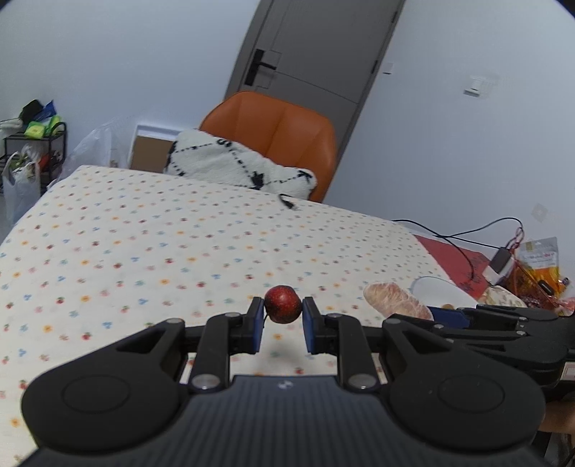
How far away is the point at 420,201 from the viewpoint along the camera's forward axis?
114.8 centimetres

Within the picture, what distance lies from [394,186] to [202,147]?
101.4 centimetres

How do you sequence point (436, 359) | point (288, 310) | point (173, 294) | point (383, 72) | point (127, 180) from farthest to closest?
point (383, 72) → point (127, 180) → point (173, 294) → point (288, 310) → point (436, 359)

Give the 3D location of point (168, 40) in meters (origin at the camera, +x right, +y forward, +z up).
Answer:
(-0.672, 1.106, 1.152)

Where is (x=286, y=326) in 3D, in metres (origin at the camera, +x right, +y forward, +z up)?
(0.002, 0.251, -0.084)

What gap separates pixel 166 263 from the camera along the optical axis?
26.4 cm

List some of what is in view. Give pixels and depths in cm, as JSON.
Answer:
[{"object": "small red fruit", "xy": [283, 304], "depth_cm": 14.8}]

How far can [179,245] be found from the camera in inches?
11.61

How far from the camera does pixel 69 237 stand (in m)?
0.228

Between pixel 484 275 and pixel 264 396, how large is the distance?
2.555 feet

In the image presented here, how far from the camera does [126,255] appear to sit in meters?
0.246

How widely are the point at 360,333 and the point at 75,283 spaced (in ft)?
0.801

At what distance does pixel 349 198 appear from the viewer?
1699 millimetres

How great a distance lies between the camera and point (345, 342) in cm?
8.4

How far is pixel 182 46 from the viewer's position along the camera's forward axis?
1.157 meters

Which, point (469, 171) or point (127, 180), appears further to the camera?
point (469, 171)

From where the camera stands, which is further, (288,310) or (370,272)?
(370,272)

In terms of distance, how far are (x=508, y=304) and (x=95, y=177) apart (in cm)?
75.0
